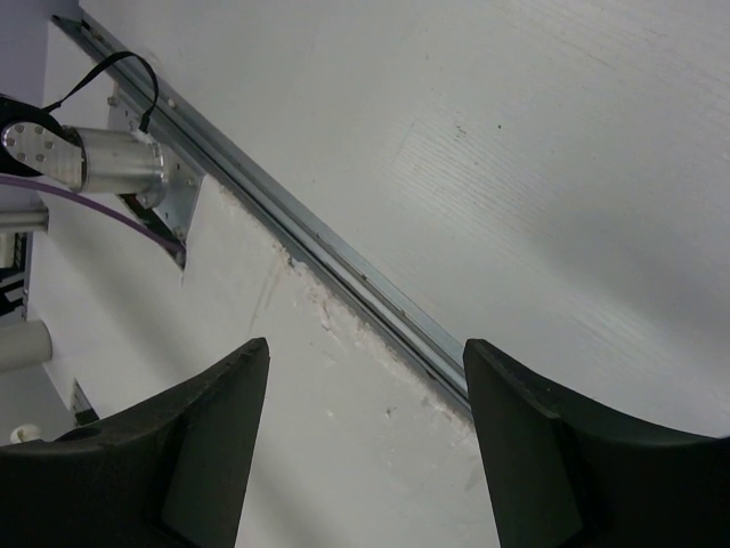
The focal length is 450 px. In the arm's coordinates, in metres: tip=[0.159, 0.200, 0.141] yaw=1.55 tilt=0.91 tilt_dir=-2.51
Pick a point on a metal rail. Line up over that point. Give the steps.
Metal rail: pixel (178, 125)
Spot straight below the gripper: (526, 281)
Gap right in the image ~ -0.363 m
Gap up in the image ~ 0.130 m
Image right, in the arm's axes = (cos(yaw), sin(yaw)) = (cos(1.55), sin(1.55)) = (0.021, 1.000)
Image up, in the arm's axes = (-sin(yaw), cos(yaw)) = (-1.000, 0.021)
Move = gap right * image right + gap up * image up = -0.363 * (0.021, 1.000) + 0.130 * (-1.000, 0.021) = (-0.138, -0.360) m
New position = tip + move = (0.159, 0.200) + (-0.138, -0.360) = (0.021, -0.160) m
Distance to move = sqrt((-0.138)**2 + (-0.360)**2) = 0.386 m
Already lined up (within 0.02 m)? 0.386 >= 0.02, so no
